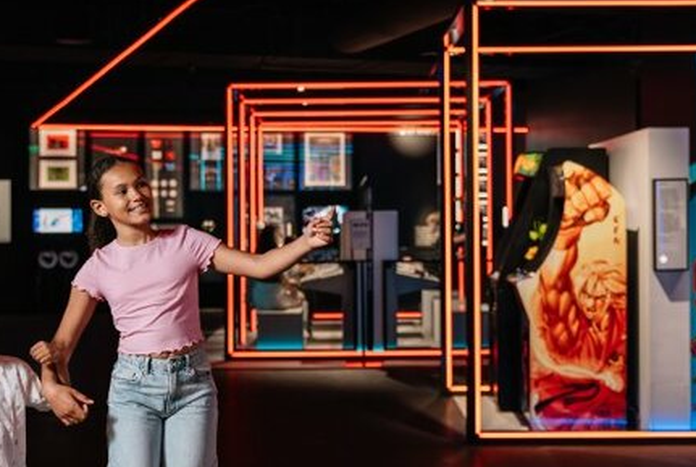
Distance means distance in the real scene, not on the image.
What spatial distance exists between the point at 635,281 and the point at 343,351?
5082 millimetres

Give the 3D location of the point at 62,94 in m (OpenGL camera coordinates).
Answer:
(-4.45, 2.16, -19.57)

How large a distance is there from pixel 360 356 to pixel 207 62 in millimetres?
6587

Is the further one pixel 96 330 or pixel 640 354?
pixel 96 330

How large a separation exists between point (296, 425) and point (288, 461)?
1262mm

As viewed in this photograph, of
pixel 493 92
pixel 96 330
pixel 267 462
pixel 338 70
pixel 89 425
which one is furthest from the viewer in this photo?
pixel 338 70

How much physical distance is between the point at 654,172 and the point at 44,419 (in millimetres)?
4362

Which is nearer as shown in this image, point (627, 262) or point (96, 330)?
point (627, 262)

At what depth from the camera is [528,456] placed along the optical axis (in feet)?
23.4

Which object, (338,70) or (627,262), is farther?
(338,70)

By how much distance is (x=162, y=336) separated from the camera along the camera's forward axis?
3.40 m

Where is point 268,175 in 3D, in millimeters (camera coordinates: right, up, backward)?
(-1261, 924, -20019)

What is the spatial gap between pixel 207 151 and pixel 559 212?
1281 centimetres

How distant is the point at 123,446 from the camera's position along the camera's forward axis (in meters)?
3.37

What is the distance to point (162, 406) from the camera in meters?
3.38

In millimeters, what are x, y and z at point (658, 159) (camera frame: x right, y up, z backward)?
(1849, 442, -7515)

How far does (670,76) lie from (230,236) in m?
5.39

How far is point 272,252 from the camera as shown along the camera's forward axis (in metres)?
3.41

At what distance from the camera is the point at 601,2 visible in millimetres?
7628

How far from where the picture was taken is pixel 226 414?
8.77m

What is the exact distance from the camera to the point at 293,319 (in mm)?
12489

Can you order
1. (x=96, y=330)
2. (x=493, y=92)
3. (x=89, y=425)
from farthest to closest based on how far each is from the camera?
1. (x=96, y=330)
2. (x=493, y=92)
3. (x=89, y=425)

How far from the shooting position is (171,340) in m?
3.40
